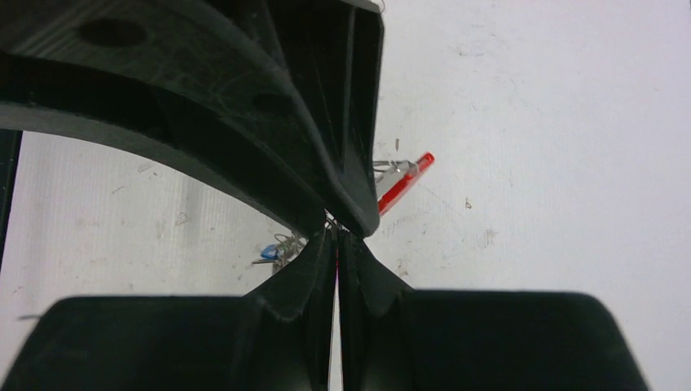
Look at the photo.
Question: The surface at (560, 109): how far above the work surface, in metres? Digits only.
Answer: 0.000

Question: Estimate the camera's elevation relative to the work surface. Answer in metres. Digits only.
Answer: 0.335

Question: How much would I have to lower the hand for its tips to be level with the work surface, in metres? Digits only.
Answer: 0.185

